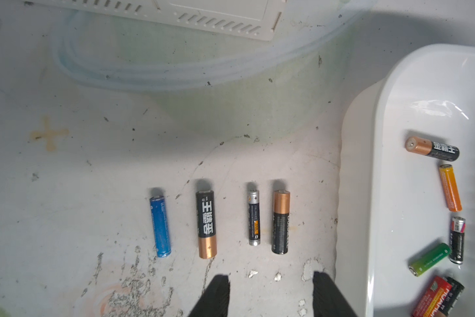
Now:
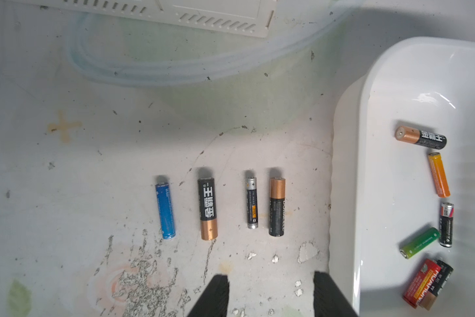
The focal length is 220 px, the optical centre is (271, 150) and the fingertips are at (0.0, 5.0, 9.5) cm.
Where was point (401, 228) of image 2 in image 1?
[411, 243]
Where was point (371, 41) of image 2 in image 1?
[381, 46]
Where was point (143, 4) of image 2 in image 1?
[138, 2]
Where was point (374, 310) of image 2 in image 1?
out of view
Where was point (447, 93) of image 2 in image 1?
[460, 102]
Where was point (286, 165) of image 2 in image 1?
[290, 177]
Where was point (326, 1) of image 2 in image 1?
[335, 3]
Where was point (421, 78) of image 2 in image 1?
[435, 86]
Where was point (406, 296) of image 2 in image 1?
[415, 315]
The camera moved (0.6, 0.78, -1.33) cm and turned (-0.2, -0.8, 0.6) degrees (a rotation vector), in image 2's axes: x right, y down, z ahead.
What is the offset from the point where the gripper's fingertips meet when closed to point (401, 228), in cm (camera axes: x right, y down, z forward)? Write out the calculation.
Same point in image 1: (411, 243)
Lens distortion: small
Corrected for the turn = (411, 243) rotated by (0.2, 0.8, -0.6) degrees = (416, 241)
Shift in x = 416 - 401 = 15 px
Pixels from centre = 416 - 271 = 145 px
Depth = (focal length × move right - pixels from centre × move ahead) / shift = (220 × 0.6 - 145 × (-1.33)) / 15 = (132 - (-192.85)) / 15 = 324.85 / 15 = 21.7 cm
Right of the camera ≈ 12.9 cm
Down from the camera ≈ 7.2 cm
Offset = (right, down, depth) - fingertips = (12.9, 7.2, 21.7) - (0.0, 5.0, 9.5) = (12.9, 2.2, 12.2) cm
If I closed now, would that point be between the fingertips? no
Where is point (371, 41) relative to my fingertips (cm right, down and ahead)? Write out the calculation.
Same point in image 1: (381, 46)
Lens distortion: small
Corrected for the turn = (381, 46) rotated by (0.2, 0.8, -0.6) degrees = (384, 43)
Shift in x = 384 - 371 = 13 px
Pixels from centre = 384 - 271 = 113 px
Depth = (focal length × move right - pixels from centre × move ahead) / shift = (220 × 0.6 - 113 × (-1.33)) / 13 = (132 - (-150.29)) / 13 = 282.29 / 13 = 21.7 cm
Right of the camera ≈ 9.9 cm
Down from the camera ≈ -10.1 cm
Offset = (right, down, depth) - fingertips = (9.9, -10.1, 21.7) - (0.0, 5.0, 9.5) = (9.9, -15.1, 12.2) cm
If I closed now, would that point be between the fingertips? no
